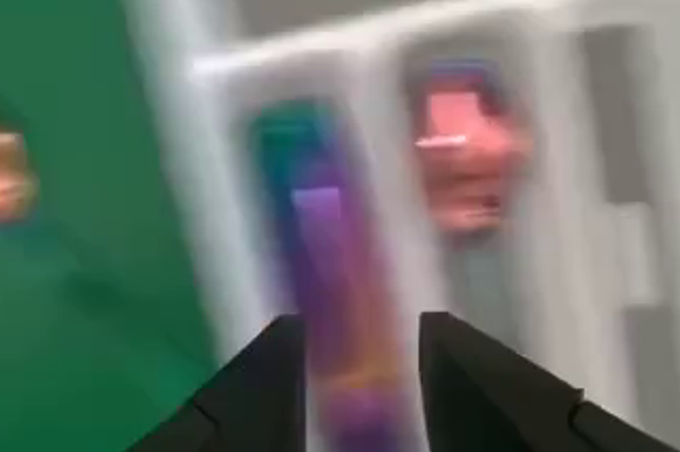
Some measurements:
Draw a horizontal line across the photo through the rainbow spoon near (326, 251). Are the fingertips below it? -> yes
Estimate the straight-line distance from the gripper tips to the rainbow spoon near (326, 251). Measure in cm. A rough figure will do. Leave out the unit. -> 15
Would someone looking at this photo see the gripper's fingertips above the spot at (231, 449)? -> yes
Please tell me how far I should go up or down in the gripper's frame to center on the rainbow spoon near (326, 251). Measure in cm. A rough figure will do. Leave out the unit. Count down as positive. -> 4
